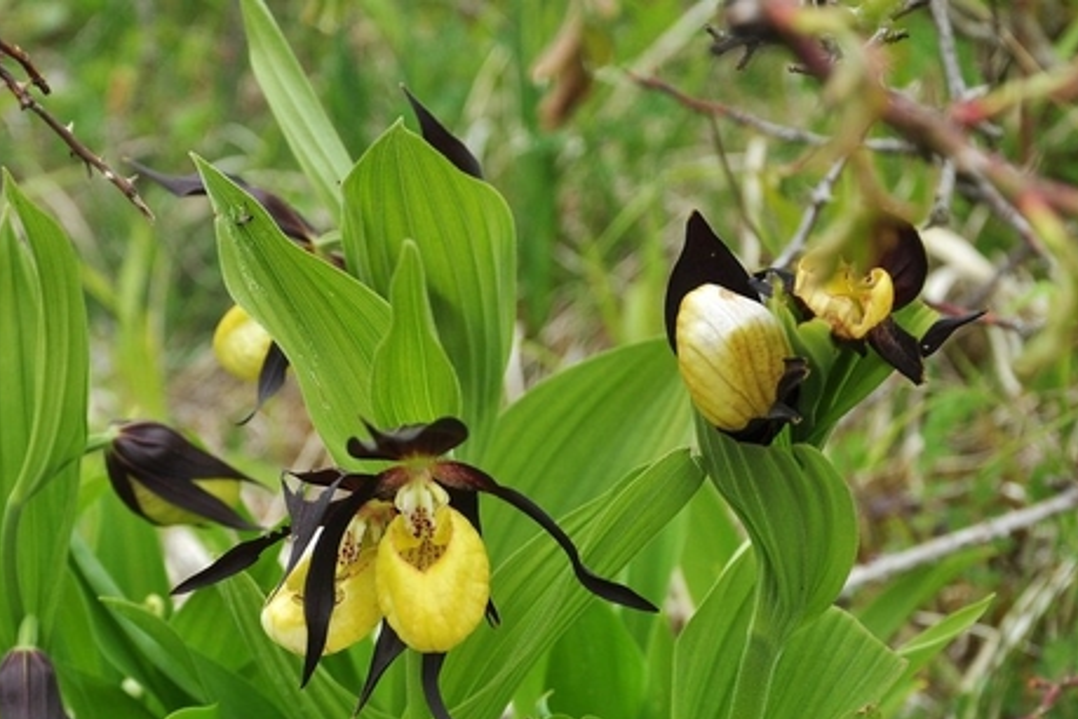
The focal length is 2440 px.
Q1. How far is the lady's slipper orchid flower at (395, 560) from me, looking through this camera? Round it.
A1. ~52 cm

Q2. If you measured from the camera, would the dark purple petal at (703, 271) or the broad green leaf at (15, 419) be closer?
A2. The dark purple petal

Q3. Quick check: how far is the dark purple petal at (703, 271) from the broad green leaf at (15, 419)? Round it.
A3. ~20 cm

